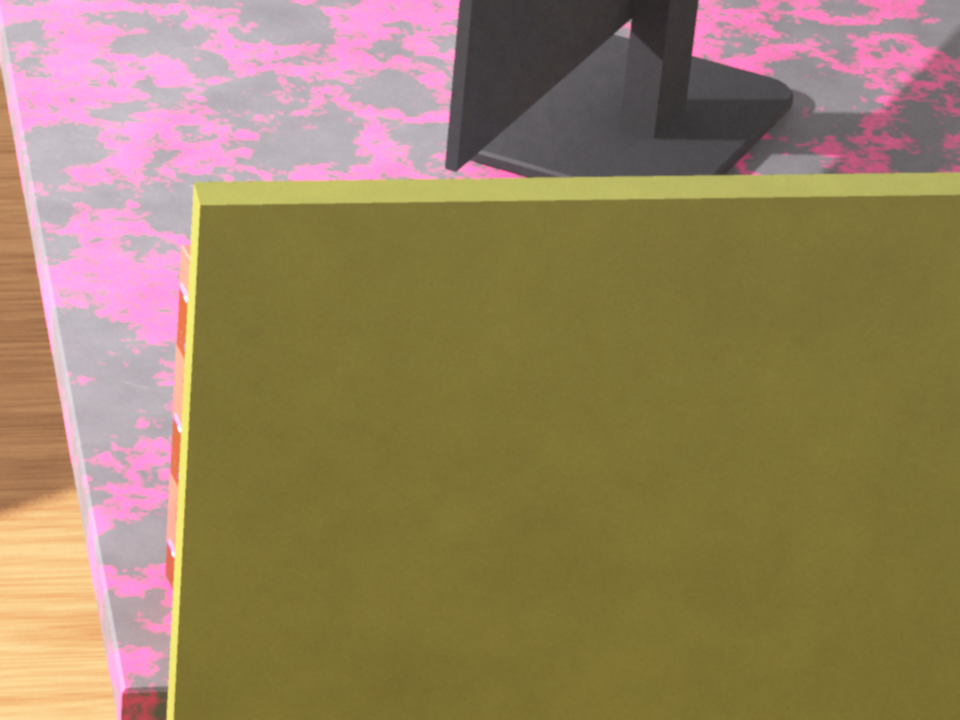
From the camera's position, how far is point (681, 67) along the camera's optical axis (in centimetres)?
252.1

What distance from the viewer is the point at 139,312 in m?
2.27

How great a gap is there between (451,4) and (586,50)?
291mm

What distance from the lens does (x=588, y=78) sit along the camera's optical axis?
2.58m

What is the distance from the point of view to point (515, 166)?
246.6 cm

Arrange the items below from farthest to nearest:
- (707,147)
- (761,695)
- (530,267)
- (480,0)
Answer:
(707,147) → (480,0) → (761,695) → (530,267)

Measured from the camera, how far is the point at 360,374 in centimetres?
156.7

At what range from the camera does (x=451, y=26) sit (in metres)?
2.66

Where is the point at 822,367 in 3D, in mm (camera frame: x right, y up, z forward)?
(145, -3, 1608)

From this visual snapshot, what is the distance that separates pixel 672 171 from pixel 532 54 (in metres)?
0.18

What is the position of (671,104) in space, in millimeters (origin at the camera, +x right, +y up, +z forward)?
(127, 170, 2524)

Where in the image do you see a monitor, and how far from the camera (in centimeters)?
(603, 96), 256.0 centimeters

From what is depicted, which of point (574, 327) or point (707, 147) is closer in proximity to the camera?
point (574, 327)

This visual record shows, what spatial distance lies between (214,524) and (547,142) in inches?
36.97

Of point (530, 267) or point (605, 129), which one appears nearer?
point (530, 267)

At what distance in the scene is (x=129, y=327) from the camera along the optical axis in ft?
7.40

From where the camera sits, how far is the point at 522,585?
1.64 meters

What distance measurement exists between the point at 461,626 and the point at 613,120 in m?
0.94
